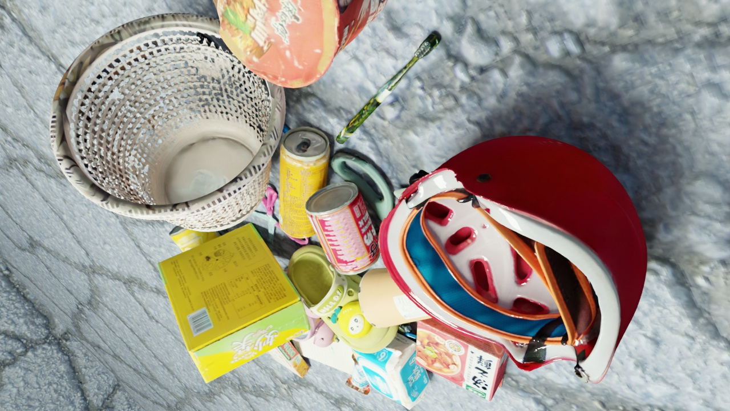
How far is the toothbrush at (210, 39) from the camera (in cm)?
63.8
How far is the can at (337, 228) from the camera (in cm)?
61.8
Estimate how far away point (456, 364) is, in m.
0.672
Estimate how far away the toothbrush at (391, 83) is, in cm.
52.7
